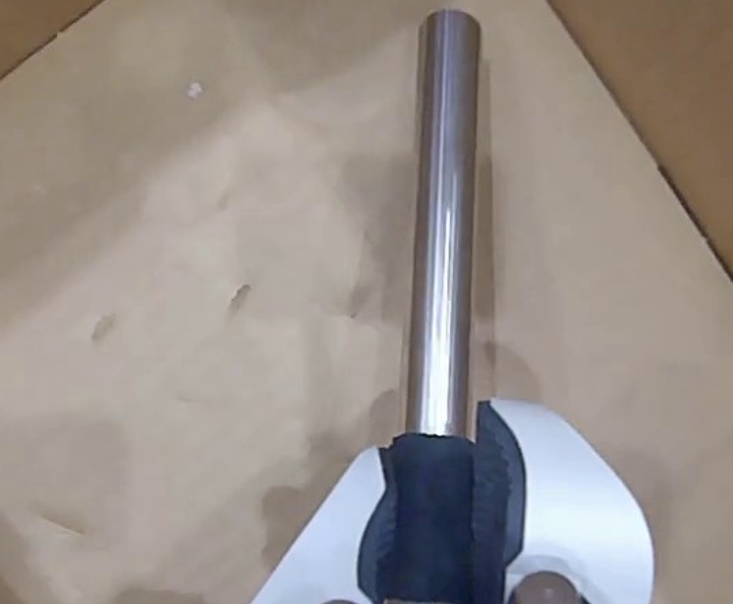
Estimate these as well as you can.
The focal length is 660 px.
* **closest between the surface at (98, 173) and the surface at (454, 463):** surface at (454, 463)
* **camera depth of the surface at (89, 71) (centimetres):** 18.3
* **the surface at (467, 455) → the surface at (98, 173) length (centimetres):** 12.3
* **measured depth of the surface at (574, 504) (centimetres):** 9.5
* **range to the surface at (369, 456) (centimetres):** 11.9
